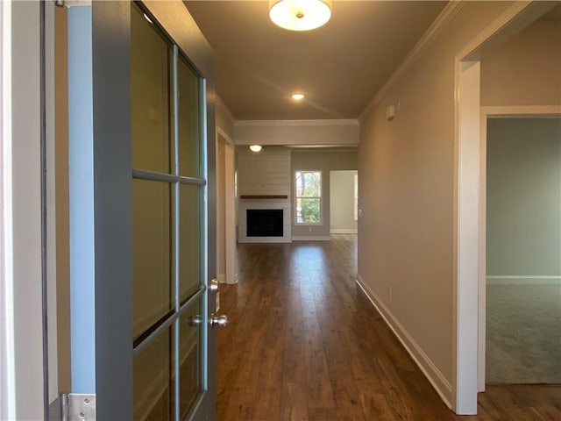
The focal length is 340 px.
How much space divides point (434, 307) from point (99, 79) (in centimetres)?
240

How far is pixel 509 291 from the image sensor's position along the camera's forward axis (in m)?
4.61

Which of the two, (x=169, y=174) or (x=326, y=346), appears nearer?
(x=169, y=174)

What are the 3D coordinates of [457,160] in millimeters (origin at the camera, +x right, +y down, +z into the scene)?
(1028, -288, 2002)

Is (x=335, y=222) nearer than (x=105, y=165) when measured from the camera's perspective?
No

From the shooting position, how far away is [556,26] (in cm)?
221

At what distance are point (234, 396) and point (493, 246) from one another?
4.39 meters

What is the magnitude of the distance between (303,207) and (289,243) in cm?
131

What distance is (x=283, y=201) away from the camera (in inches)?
376

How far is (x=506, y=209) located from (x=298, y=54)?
3.93 meters

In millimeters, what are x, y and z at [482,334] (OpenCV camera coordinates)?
(1314, 806, 2236)

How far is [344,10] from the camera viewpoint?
83.4 inches

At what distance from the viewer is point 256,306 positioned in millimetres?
4051

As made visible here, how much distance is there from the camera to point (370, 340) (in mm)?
3084

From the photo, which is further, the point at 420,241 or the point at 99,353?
the point at 420,241

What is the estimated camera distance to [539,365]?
2588mm

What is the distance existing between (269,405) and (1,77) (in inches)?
85.4

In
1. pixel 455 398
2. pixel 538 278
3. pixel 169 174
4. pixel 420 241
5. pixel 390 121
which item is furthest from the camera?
pixel 538 278

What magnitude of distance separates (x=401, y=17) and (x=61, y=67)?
221 cm

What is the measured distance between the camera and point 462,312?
2.00 meters

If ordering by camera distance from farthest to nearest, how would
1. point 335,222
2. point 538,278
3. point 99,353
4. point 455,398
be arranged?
point 335,222 > point 538,278 > point 455,398 > point 99,353

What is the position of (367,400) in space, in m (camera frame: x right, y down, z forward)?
(0.55, 1.20, 2.17)

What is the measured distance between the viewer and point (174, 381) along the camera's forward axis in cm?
113
